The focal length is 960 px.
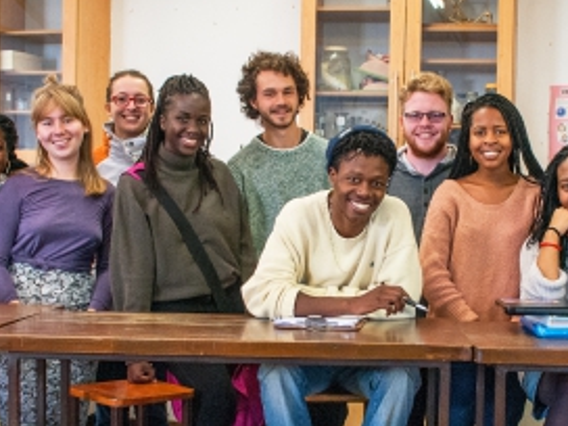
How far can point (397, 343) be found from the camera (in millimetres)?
1977

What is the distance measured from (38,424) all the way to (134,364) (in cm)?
29

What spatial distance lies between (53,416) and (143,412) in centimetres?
25

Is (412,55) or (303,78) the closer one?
(303,78)

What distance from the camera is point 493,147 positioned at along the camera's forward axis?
2.56 m

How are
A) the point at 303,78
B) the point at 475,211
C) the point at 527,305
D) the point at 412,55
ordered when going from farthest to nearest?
1. the point at 412,55
2. the point at 303,78
3. the point at 475,211
4. the point at 527,305

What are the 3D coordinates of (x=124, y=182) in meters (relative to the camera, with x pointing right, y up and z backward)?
(-0.42, 0.08, -2.63)

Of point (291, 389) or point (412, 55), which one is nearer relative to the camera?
point (291, 389)

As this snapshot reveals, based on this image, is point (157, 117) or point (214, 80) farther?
point (214, 80)

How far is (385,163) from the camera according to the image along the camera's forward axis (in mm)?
2397

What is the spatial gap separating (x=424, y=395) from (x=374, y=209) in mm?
499

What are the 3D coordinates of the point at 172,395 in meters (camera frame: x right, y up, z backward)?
(-0.26, -0.43, -2.30)

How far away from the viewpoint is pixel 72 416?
2.35 metres

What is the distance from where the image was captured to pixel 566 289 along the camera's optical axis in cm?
236

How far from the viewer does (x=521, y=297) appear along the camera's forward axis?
95.9 inches

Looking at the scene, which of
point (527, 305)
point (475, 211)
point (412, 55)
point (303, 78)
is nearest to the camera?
point (527, 305)

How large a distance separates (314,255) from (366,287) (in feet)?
0.50

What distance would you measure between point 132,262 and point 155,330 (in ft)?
1.50

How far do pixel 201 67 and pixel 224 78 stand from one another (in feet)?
0.40

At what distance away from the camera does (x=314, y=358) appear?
2006mm

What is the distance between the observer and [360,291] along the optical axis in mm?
2396

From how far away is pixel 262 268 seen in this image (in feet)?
7.84

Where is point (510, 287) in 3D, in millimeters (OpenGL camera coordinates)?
(594, -194, -2485)
